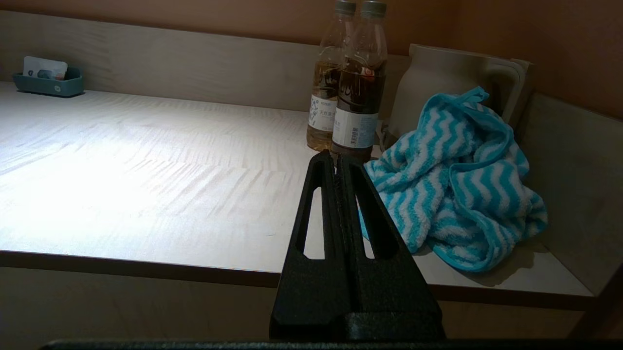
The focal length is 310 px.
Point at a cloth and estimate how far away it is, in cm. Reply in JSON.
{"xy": [457, 179], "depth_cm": 33.8}
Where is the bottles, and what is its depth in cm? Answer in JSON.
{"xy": [357, 92], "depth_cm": 43.8}
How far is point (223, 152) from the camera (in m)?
0.512
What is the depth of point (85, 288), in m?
0.295
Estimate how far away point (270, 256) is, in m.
0.306
